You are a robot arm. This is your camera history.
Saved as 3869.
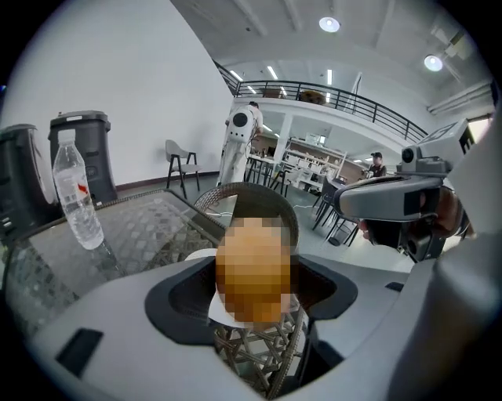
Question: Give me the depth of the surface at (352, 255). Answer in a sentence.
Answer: In camera coordinates, the surface at (352, 255) has a depth of 1.25 m.

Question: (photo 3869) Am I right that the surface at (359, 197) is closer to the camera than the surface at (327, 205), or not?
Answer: Yes

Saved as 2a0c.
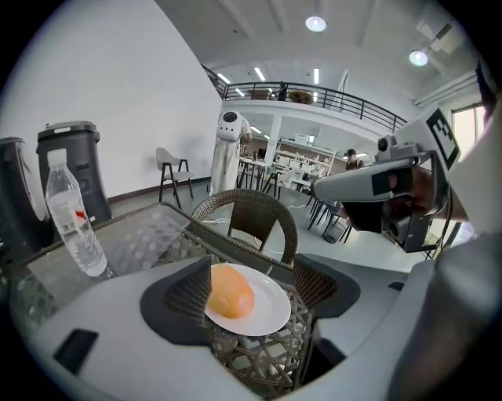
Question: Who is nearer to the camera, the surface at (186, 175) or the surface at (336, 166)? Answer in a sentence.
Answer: In the depth comparison of the surface at (186, 175) and the surface at (336, 166), the closer one is the surface at (186, 175).

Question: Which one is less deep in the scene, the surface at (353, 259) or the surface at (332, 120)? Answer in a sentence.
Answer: Depth-wise, of the surface at (353, 259) and the surface at (332, 120), the nearer is the surface at (353, 259).

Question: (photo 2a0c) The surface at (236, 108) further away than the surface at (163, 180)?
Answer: Yes

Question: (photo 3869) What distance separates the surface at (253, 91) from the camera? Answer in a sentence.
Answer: The surface at (253, 91) has a depth from the camera of 3.81 m.

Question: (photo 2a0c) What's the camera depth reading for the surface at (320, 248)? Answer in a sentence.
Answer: The estimated depth of the surface at (320, 248) from the camera is 1.34 m.

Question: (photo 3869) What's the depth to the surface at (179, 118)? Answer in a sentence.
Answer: The z-distance from the camera to the surface at (179, 118) is 1.54 m.

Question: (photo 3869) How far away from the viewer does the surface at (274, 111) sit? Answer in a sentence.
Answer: Seen from the camera, the surface at (274, 111) lies at a depth of 3.29 m.

